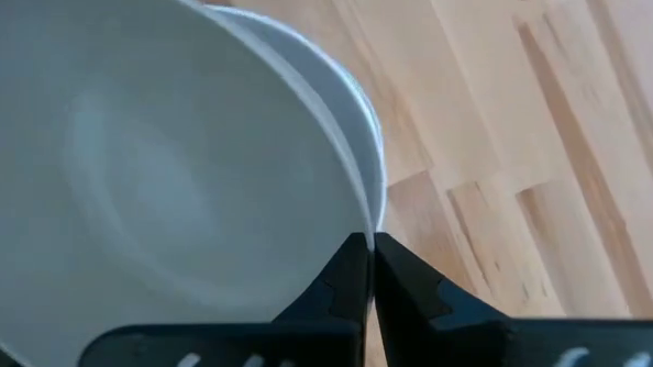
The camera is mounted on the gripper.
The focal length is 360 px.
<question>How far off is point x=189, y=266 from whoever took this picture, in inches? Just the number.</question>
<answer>5.6</answer>
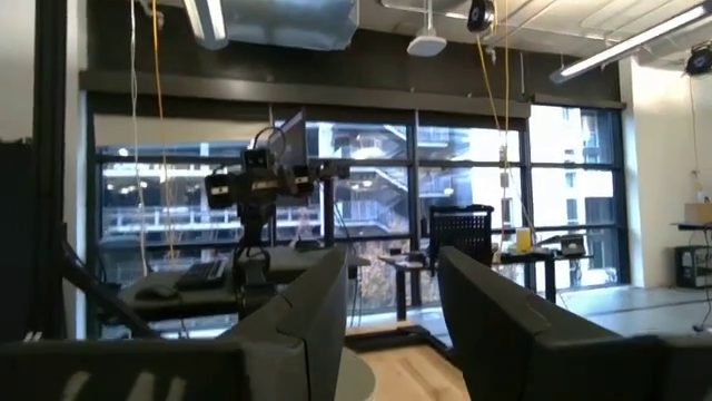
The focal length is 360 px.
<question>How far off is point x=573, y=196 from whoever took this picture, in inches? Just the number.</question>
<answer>177.0</answer>
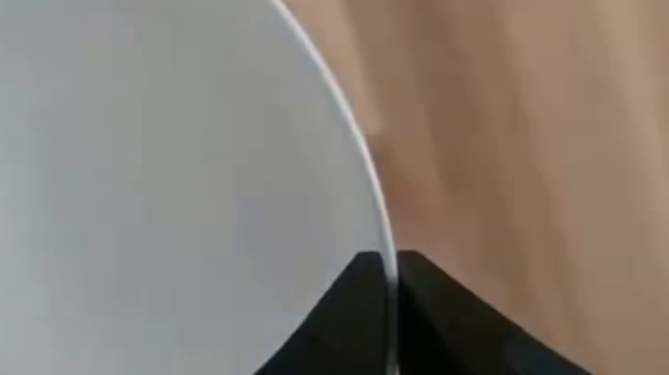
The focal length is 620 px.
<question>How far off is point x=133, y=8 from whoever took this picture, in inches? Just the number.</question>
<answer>4.4</answer>
